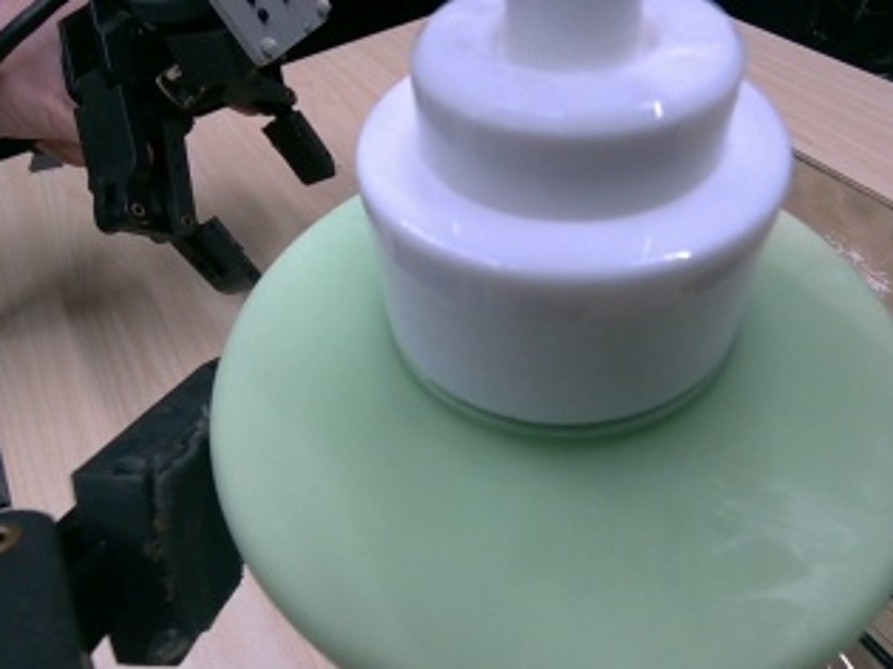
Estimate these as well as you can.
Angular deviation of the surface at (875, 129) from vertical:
90°
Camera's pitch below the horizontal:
49°
